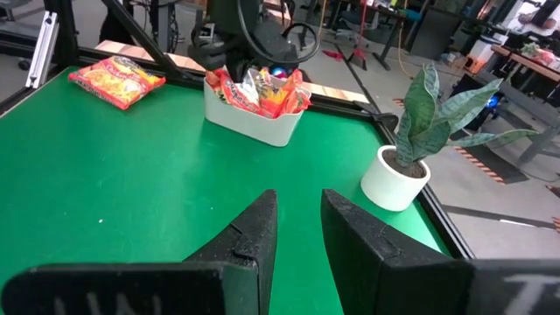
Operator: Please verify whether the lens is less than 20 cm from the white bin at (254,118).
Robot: no
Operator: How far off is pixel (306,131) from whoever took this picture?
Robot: 63.4 cm
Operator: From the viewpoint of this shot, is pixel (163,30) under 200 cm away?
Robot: yes
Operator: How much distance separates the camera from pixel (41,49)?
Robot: 52.5 cm
